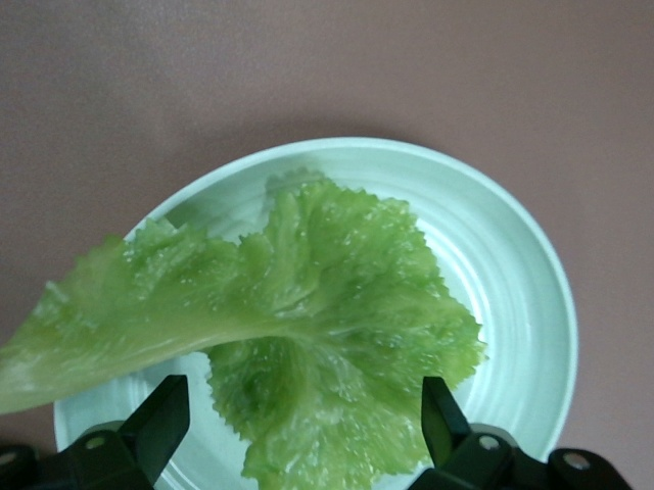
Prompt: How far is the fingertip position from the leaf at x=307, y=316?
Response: roughly 4.6 centimetres

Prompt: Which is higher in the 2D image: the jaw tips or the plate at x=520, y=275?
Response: the plate at x=520, y=275

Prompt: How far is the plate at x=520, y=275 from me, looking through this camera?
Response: roughly 16.1 centimetres

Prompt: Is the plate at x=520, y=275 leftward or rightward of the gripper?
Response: right

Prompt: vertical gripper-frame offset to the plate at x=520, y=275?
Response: 5.2 centimetres up

